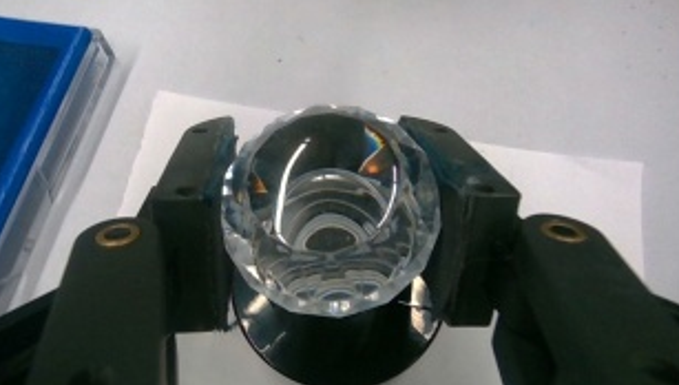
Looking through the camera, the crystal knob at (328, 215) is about 3.6 inches away.
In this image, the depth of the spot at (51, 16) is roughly 6.6 inches.
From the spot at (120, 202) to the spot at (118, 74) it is 1.9 inches.
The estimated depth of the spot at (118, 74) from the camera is 6.2 inches.
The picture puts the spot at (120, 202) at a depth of 5.5 inches.
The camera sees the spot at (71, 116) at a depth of 5.6 inches.
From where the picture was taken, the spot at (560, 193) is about 5.6 inches away.
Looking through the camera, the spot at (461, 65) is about 6.2 inches away.
